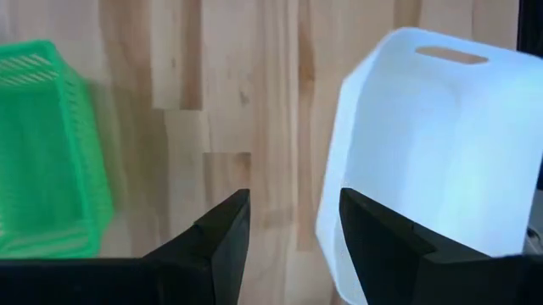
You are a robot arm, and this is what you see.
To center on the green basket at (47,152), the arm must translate left.
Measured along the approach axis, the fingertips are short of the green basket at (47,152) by 13.2cm.
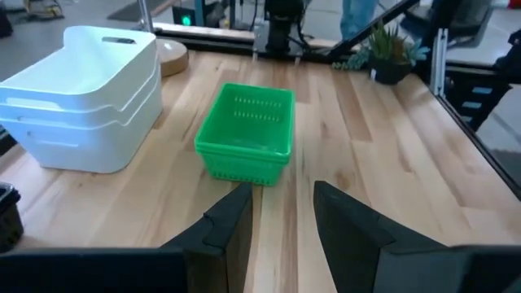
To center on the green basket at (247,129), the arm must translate left.
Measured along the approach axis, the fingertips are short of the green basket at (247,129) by 33.5cm.
